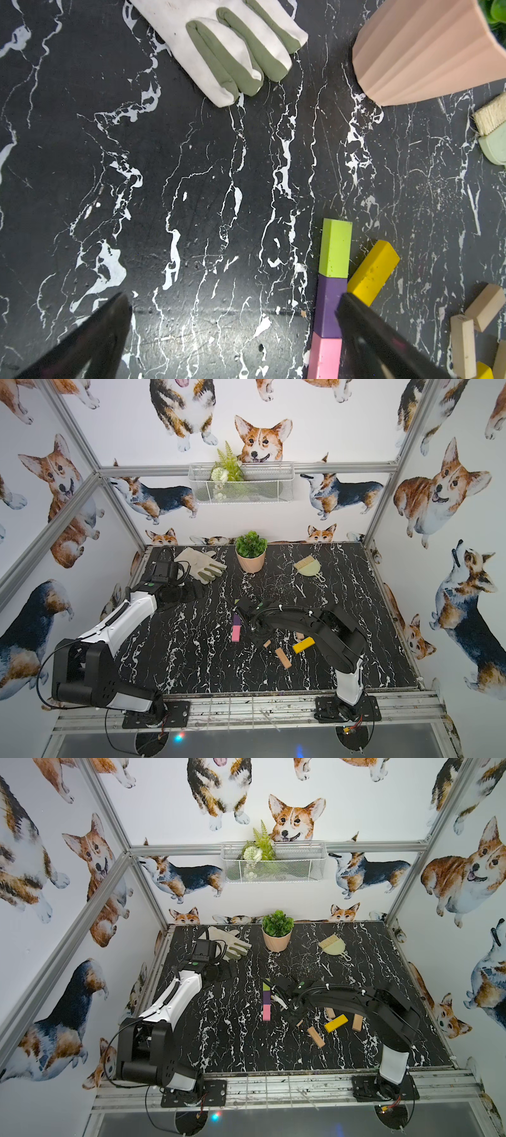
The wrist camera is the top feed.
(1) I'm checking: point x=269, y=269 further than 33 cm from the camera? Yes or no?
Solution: no
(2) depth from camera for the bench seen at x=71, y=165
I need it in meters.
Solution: I'd say 0.170 m.
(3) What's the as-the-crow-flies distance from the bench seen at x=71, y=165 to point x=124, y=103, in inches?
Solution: Close to 2.7 in.
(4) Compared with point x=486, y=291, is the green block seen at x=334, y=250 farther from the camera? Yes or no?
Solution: no
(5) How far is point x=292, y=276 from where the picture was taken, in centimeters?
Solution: The camera is 24.5 cm from point x=292, y=276.
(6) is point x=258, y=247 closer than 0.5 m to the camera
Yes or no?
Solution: yes
